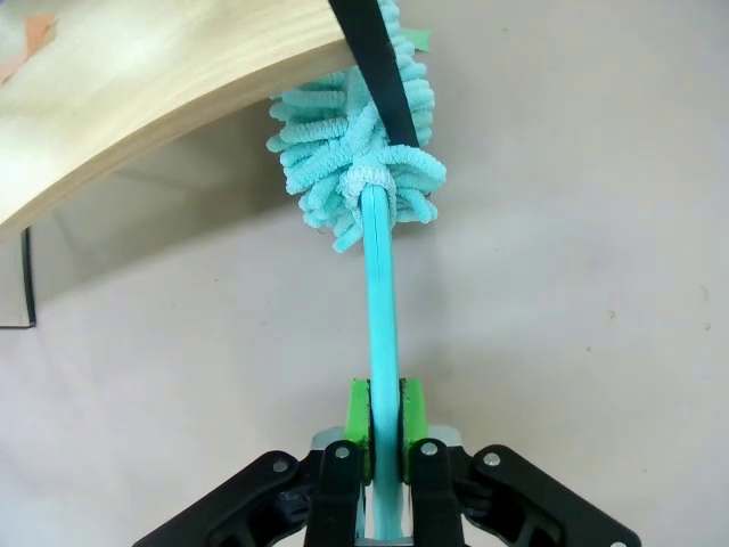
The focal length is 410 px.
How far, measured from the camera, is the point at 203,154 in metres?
0.290

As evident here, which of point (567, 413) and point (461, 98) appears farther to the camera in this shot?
point (461, 98)

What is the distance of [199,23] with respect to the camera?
0.364 feet

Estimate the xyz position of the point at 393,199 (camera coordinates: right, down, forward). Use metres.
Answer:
(0.011, -0.030, 0.150)

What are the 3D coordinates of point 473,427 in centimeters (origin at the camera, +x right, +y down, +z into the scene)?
(6.9, 9.1, 24.1)

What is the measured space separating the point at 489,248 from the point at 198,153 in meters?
0.224

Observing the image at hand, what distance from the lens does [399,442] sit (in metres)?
0.124

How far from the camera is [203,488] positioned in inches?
10.97

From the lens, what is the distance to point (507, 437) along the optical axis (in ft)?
0.775

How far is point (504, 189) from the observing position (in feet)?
0.799

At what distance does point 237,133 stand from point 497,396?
0.843 feet

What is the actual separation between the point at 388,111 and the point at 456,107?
151 millimetres

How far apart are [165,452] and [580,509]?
0.309 meters

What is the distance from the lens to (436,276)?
0.821 feet

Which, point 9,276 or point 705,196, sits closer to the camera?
point 705,196

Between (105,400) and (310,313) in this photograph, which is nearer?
(310,313)

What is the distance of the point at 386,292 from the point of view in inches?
5.43

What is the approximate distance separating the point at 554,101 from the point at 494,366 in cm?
17.9

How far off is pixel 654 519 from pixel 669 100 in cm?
30.4

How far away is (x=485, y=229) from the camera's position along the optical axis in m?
0.245

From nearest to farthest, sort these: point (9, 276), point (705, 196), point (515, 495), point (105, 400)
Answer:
point (515, 495)
point (705, 196)
point (105, 400)
point (9, 276)

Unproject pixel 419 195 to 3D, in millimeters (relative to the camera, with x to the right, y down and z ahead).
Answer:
(22, -35, 161)

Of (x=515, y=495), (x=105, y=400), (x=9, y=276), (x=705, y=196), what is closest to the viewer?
(x=515, y=495)
